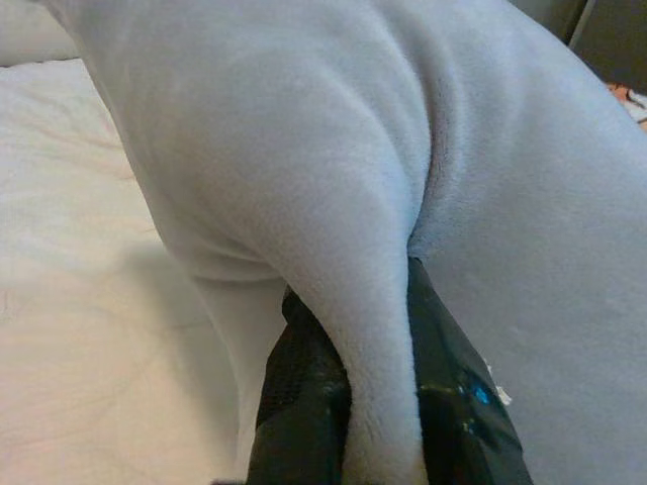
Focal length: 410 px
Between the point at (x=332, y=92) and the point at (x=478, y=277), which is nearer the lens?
The point at (x=332, y=92)
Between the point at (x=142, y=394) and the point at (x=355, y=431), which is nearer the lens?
The point at (x=355, y=431)
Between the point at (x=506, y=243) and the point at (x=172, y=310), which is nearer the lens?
The point at (x=506, y=243)
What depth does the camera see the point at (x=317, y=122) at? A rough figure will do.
3 inches
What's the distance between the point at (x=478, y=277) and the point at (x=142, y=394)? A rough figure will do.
11 inches
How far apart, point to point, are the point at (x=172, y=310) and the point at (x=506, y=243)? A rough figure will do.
13 inches
